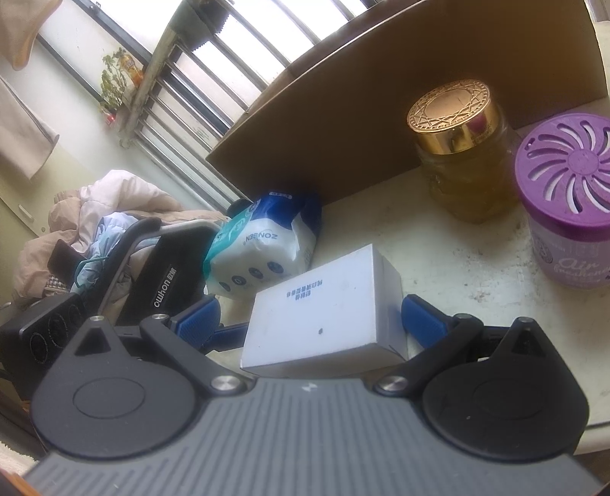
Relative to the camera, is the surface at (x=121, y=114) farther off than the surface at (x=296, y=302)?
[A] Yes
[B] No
[A]
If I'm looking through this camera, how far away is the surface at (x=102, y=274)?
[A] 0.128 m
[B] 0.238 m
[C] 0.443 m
[C]
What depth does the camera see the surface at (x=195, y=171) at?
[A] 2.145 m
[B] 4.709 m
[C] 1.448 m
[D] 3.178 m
[C]
